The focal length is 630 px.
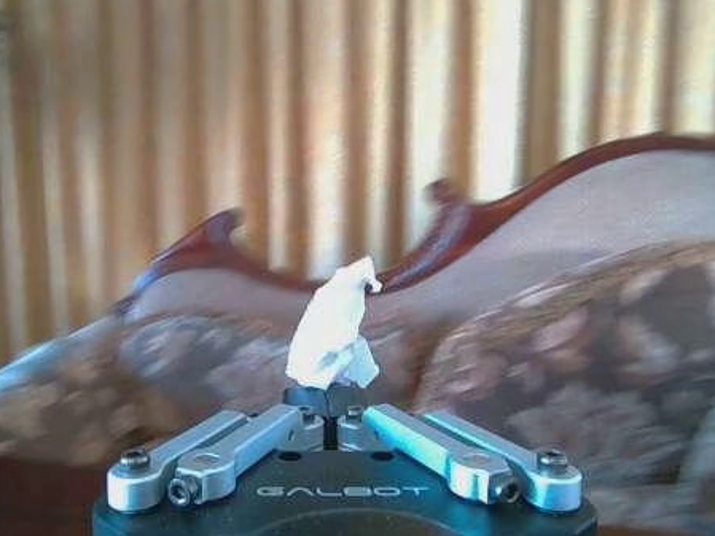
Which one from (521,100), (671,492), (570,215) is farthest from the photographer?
(521,100)

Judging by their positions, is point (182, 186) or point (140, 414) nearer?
point (140, 414)

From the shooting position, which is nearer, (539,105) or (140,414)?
(140,414)

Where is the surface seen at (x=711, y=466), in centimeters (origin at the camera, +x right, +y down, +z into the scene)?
(57.4, 32.5, 108.5)

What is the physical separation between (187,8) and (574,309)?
5.282ft

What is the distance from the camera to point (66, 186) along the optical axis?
7.367 feet

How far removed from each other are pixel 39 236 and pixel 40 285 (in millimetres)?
196

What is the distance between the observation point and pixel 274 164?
214.9cm

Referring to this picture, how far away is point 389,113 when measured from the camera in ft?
6.79

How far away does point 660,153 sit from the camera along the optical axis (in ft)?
4.91

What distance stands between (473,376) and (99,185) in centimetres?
160.4

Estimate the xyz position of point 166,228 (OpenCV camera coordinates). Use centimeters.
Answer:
(-70.6, -14.8, 224.3)

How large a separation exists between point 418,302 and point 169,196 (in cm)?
111.1

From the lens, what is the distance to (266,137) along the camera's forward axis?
7.003ft

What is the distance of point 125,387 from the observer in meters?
1.40

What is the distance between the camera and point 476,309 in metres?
1.52

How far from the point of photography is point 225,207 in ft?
7.13
